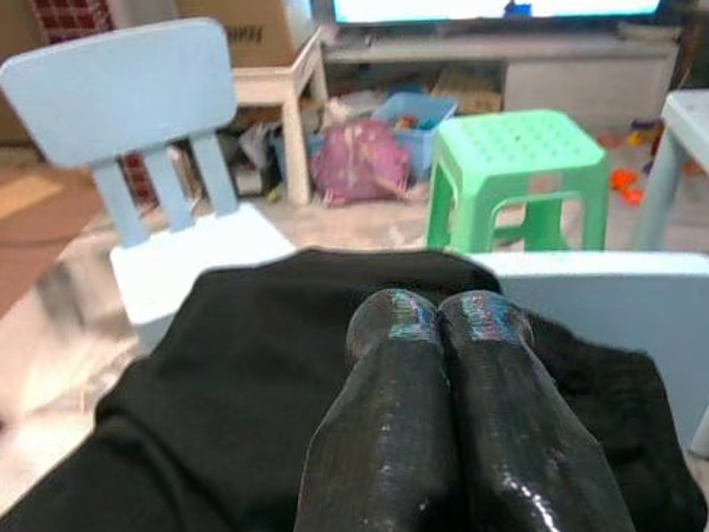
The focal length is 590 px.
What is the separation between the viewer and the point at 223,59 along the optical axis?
1.05 meters

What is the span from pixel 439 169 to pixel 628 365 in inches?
33.63

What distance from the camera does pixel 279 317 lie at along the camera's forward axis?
31.2 centimetres

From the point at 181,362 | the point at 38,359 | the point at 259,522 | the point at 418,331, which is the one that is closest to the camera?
the point at 418,331

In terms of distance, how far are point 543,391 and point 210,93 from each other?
1.08 m

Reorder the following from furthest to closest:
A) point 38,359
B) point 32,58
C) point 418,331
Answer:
1. point 38,359
2. point 32,58
3. point 418,331

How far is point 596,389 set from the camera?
28.2cm

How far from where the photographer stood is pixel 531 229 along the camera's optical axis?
1.29 meters

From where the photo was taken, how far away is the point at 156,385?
29.3 centimetres

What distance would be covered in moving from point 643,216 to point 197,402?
1105mm

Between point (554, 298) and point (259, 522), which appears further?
point (554, 298)

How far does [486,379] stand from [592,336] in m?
0.33

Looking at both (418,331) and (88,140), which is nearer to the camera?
(418,331)

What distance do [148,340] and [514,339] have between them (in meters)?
0.92

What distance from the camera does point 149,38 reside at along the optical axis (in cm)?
98.4

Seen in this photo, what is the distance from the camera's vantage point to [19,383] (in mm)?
1194

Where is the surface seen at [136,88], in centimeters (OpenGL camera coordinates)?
(-35.9, 29.3, -100.8)

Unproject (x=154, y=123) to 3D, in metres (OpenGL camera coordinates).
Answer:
(-0.344, 0.245, -1.045)

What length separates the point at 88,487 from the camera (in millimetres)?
266

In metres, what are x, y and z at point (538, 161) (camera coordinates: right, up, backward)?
(0.305, 0.172, -0.952)

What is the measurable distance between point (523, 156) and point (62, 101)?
746mm

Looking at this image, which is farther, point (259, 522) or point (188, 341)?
point (188, 341)

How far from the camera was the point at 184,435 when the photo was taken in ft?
0.84
